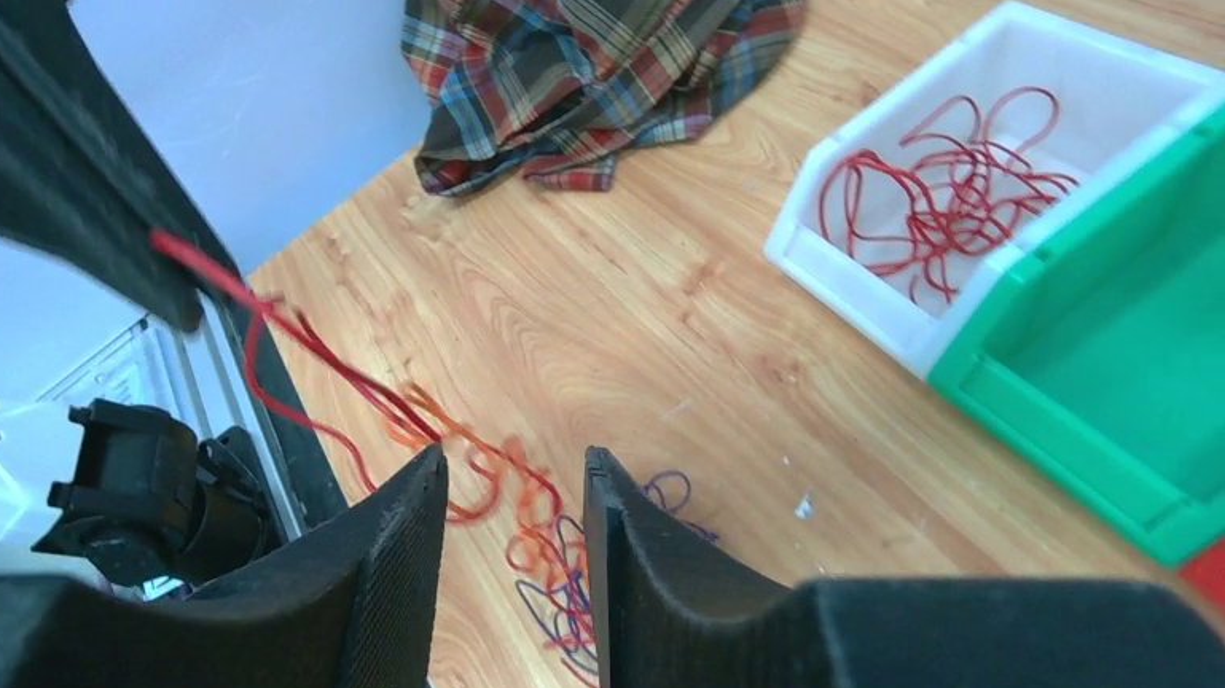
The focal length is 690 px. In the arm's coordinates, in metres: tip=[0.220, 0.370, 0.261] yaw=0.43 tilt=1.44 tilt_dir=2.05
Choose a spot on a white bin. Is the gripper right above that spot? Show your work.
White bin: pixel (1134, 93)
Going straight down, the gripper lands at: (701, 660)
Offset right in the image ≈ 0.255 m
Offset up in the image ≈ 0.239 m
Image right, in the arm's axes = (cos(yaw), sin(yaw)) = (cos(0.43), sin(0.43)) = (0.909, 0.417)
Image up, in the arm's axes = (-sin(yaw), cos(yaw)) = (-0.417, 0.909)
Move = offset right × image right + offset up × image up = 0.255 × (0.909, 0.417) + 0.239 × (-0.417, 0.909) = (0.132, 0.324) m
Target = tip + move = (0.220, 0.370) + (0.132, 0.324) = (0.352, 0.694) m
Length of the move = √(0.132² + 0.324²) = 0.350 m
Lined up (within 0.02 m)? 0.350 ≥ 0.02, so no
